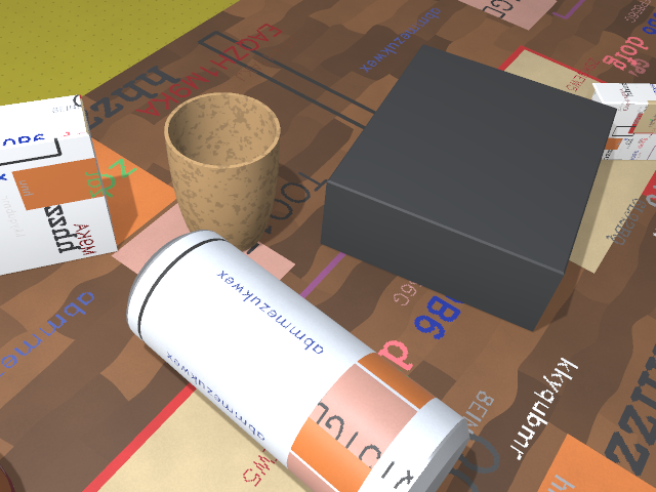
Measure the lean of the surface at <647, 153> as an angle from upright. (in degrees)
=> 0°
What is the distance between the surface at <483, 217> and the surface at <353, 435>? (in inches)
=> 5 inches
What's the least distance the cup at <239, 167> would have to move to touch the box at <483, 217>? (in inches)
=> 1 inch
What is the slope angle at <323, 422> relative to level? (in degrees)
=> 35°
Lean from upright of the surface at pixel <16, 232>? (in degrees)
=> 0°
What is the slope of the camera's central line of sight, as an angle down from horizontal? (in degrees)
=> 50°
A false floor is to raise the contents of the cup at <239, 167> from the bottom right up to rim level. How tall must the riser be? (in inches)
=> 2 inches
